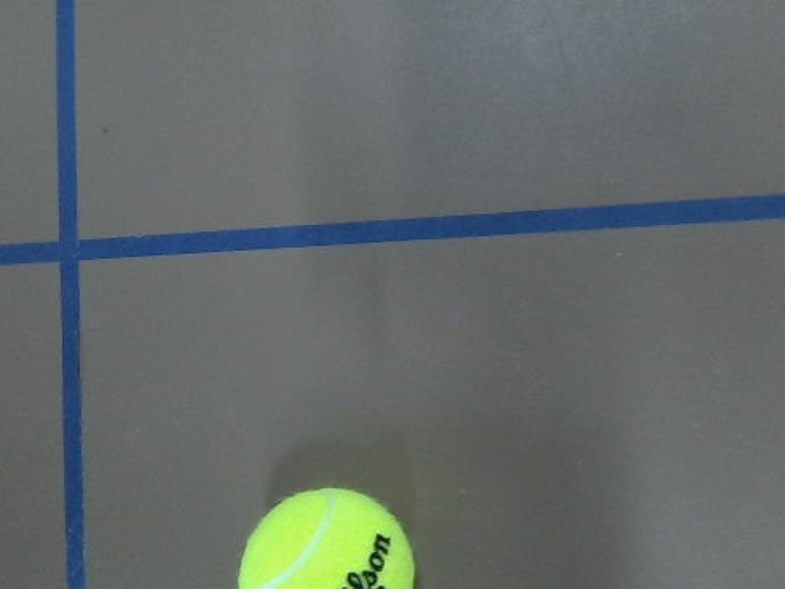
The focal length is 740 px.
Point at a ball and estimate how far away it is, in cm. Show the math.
Position in the image: (327, 564)
Edge pixels: (238, 580), (412, 580)
Span in pixels = 412 - 238 = 174 px
Actual span ≈ 6.6 cm
Distance = focal length * actual span / span in pixels = 740 * 6.6 / 174 = 28.1 cm
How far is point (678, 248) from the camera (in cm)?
31.4
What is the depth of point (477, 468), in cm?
32.5
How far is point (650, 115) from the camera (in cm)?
31.7
